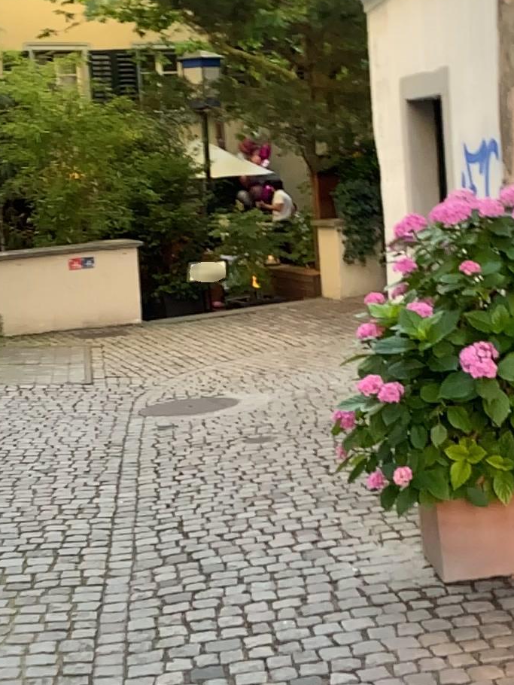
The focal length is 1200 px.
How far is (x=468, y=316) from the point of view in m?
3.83

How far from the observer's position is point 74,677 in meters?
3.57

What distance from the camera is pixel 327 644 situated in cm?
363

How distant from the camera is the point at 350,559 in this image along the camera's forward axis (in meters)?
4.42

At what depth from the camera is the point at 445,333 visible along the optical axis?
12.5 feet

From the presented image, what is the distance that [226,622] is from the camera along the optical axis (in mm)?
3914
